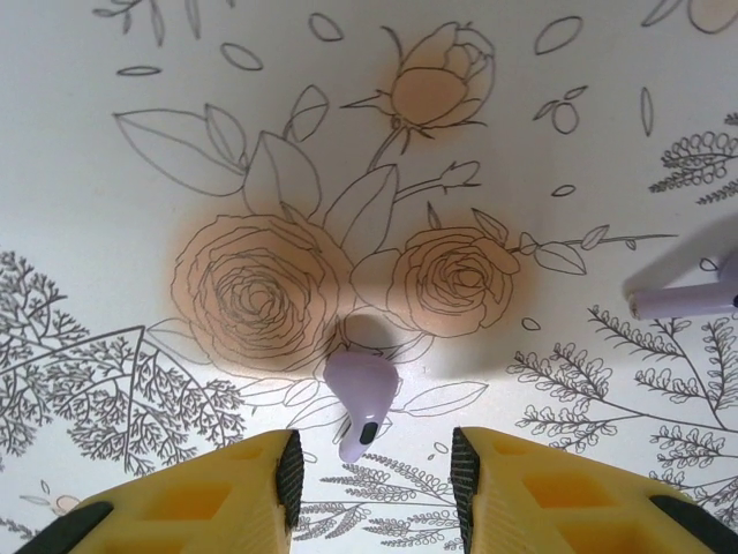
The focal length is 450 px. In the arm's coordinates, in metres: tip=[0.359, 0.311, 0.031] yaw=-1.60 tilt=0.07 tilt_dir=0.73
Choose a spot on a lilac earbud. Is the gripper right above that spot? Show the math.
Lilac earbud: at (362, 380)
Where the gripper would land: (379, 418)
Error right in the picture ≈ -0.003 m
Error up in the picture ≈ 0.008 m
Picture right, in the arm's axes = (cos(yaw), sin(yaw)) = (cos(-1.60), sin(-1.60)) = (-0.029, -1.000)
Picture up, in the arm's axes = (-sin(yaw), cos(yaw)) = (1.000, -0.029)
Move = error right · picture right + error up · picture up = -0.003 · (-0.029, -1.000) + 0.008 · (1.000, -0.029) = (0.008, 0.003) m
Goal = tip + move = (0.359, 0.311) + (0.008, 0.003) = (0.367, 0.314) m
Distance to move = √(0.008² + 0.003²) = 0.009 m
Lined up (within 0.02 m)? 0.009 < 0.02, so yes
